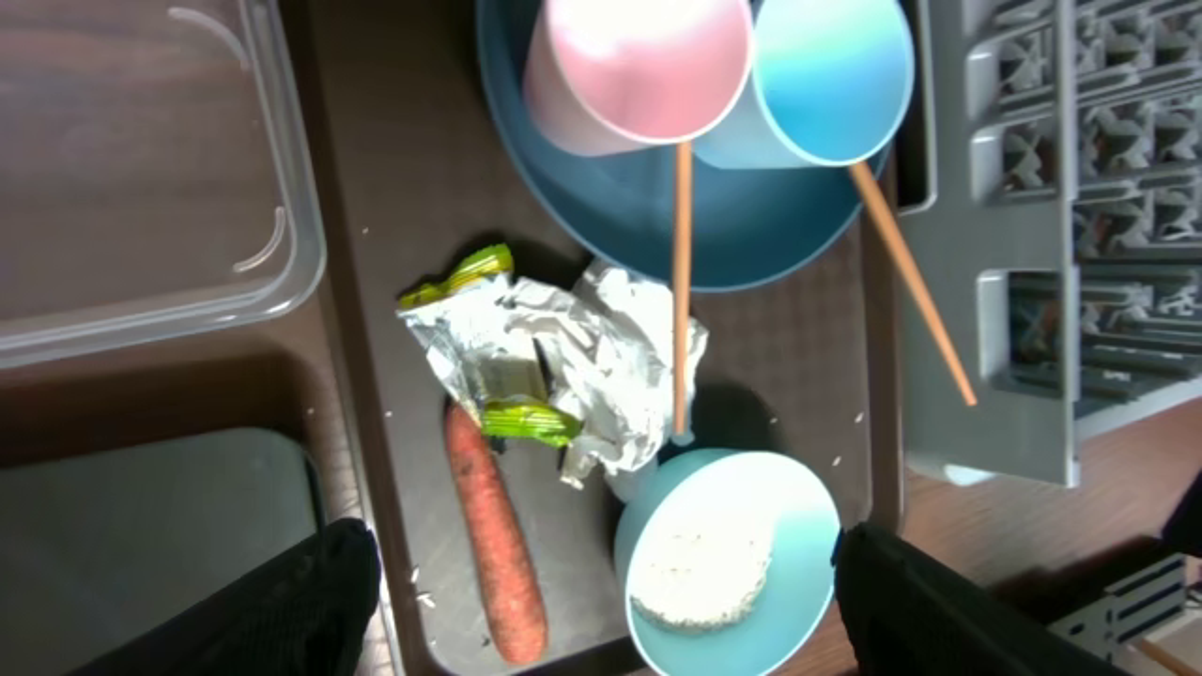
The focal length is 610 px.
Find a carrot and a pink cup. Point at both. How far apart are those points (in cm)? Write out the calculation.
Carrot: pixel (515, 611), depth: about 27.7 cm
Pink cup: pixel (641, 62), depth: about 22.7 cm
Difference across the image: about 23.3 cm
Depth difference = 27.7 - 22.7 = 5.0 cm
Total distance = sqrt(difference across the image^2 + depth difference^2) = sqrt(23.3^2 + 5.0^2) = 23.8 cm
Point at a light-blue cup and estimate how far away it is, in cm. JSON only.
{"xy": [816, 115], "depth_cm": 26.8}
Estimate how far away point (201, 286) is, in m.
0.24
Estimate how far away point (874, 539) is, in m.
0.09
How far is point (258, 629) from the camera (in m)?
0.07
